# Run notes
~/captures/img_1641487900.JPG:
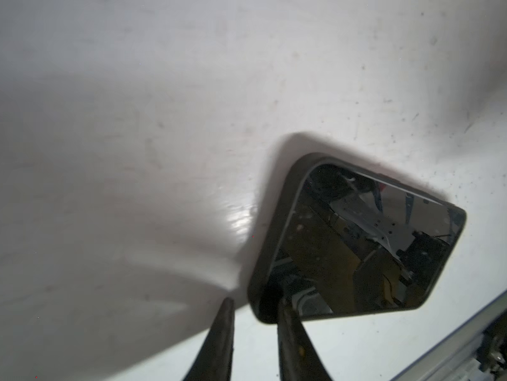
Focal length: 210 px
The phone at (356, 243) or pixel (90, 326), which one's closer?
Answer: pixel (90, 326)
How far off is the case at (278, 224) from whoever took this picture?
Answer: 3.5 inches
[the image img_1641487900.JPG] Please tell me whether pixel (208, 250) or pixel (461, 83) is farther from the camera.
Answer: pixel (461, 83)
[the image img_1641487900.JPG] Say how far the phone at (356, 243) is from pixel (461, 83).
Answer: 4.0 inches
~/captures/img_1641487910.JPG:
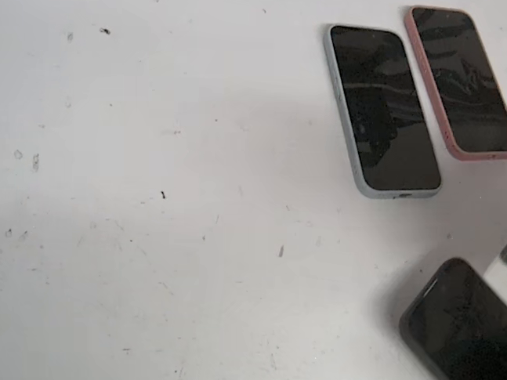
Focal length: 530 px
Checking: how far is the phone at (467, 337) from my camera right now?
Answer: 12.8 inches
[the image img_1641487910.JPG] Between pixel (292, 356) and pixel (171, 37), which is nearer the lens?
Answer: pixel (292, 356)
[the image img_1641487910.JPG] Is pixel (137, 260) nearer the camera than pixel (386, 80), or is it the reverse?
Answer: pixel (137, 260)
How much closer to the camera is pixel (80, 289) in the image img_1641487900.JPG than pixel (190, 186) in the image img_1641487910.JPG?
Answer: 11.3 inches
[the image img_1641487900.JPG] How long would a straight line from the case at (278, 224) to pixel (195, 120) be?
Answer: 1.9 inches
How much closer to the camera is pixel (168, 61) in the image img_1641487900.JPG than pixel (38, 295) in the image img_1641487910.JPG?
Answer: 9.6 inches
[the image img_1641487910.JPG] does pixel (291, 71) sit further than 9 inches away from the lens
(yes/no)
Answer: yes
